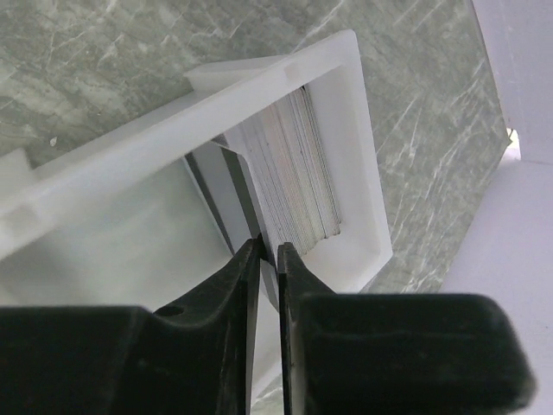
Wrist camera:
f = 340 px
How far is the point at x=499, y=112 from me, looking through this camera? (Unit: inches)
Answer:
16.7
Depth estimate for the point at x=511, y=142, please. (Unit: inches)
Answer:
18.6
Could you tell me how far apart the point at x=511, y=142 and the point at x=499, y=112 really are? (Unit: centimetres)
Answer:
7.4
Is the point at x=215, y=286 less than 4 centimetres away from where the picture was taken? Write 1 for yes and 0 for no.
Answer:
0
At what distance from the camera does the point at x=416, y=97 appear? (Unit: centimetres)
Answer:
30.0
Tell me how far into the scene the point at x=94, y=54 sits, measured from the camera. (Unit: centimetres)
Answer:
14.4
